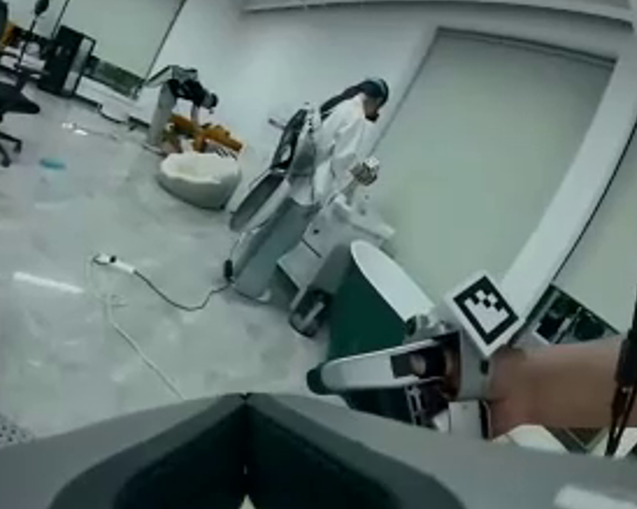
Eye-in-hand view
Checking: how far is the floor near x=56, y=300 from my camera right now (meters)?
Around 1.186 meters.
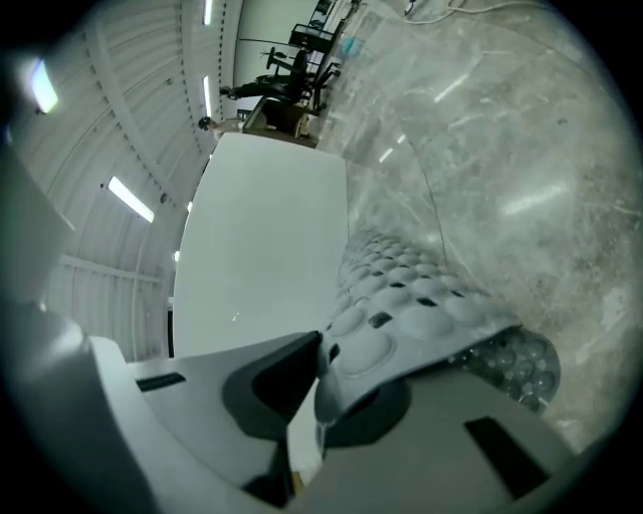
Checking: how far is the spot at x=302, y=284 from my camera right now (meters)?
Around 0.486 meters.
